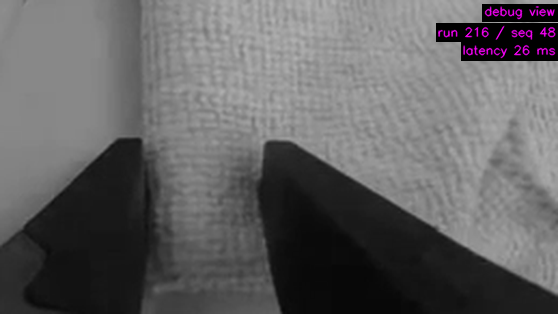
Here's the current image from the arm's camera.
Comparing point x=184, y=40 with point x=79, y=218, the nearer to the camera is point x=79, y=218.
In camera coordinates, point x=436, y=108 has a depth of 5.5 inches.
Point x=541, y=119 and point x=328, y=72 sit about 2.2 inches from each other.
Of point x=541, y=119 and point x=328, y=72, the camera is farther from point x=541, y=119.
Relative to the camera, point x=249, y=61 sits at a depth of 4.8 inches.
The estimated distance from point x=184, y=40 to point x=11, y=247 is 2.2 inches.
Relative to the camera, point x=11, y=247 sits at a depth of 2.7 inches.
